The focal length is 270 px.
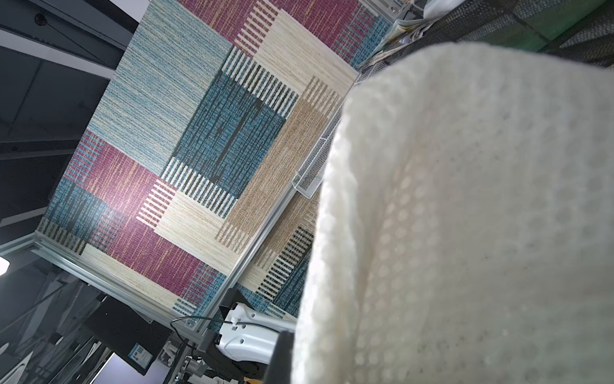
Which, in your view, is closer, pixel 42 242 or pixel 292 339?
pixel 292 339

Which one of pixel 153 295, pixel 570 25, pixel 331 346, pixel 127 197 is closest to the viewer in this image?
pixel 331 346

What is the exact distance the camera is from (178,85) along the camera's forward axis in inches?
27.99

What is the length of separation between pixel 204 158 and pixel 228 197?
121 mm

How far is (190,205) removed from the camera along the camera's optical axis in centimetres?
77.3

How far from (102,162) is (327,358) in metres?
0.88

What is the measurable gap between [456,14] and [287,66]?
434mm

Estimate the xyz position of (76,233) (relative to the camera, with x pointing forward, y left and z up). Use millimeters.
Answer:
(756, 669, -113)

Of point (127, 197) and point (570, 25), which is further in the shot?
point (127, 197)

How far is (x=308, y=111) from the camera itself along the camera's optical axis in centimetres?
75.8

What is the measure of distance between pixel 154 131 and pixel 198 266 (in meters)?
0.38

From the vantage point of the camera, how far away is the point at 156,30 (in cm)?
68.2

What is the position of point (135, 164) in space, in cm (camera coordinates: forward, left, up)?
(73.7, 48.0, 7.1)

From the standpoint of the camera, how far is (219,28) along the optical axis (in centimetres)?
69.7

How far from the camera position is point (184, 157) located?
0.75 m

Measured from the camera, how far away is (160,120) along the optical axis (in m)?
0.72

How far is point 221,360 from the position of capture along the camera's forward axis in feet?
1.28

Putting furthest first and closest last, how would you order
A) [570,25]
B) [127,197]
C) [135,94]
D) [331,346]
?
[127,197] → [135,94] → [570,25] → [331,346]

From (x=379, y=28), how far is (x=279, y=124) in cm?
35.8

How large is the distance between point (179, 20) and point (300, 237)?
2.087 feet

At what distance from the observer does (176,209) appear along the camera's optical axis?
0.77 meters

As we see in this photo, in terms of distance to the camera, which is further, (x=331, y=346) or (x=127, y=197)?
(x=127, y=197)

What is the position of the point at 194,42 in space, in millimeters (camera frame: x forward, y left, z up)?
(696, 295, 363)
